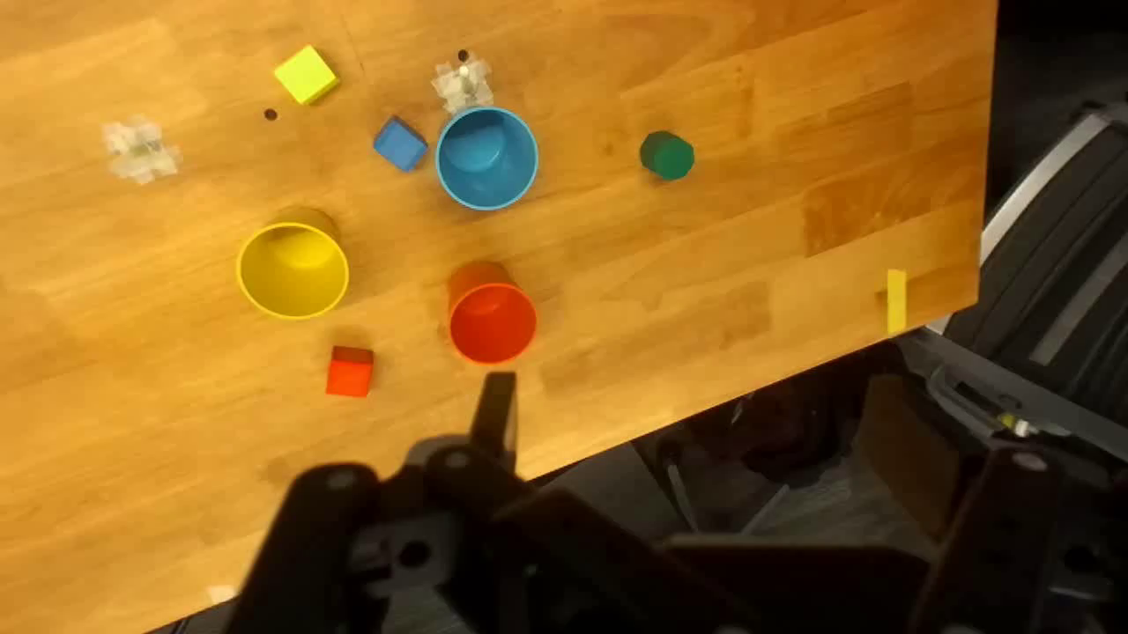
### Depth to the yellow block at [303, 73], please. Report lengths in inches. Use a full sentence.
Seen from the camera, the yellow block at [303, 73] lies at a depth of 18.9 inches.

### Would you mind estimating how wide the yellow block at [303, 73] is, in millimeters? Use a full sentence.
The yellow block at [303, 73] is approximately 34 millimeters in width.

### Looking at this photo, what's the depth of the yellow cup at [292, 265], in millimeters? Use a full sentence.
The yellow cup at [292, 265] lies at roughly 563 millimeters from the camera.

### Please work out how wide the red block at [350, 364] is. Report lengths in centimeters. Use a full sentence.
From the image, the width of the red block at [350, 364] is estimated at 3.7 centimeters.

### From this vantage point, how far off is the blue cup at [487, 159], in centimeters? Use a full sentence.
Looking through the camera, the blue cup at [487, 159] is about 56.7 centimeters away.

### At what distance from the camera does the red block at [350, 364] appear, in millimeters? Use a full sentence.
The camera is separated from the red block at [350, 364] by 588 millimeters.

